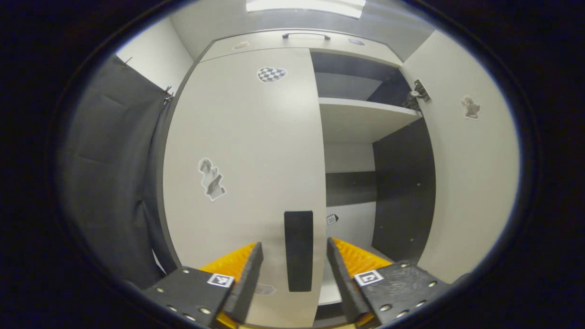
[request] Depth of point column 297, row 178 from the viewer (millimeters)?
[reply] Roughly 192mm
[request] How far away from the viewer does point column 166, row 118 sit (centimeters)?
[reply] Roughly 20.5cm
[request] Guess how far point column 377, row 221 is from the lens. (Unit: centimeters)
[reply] Roughly 45.0cm
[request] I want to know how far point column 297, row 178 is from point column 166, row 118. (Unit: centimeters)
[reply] Roughly 27.6cm
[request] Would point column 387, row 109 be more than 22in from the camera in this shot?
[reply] Nope
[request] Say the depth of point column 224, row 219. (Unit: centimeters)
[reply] Roughly 18.1cm
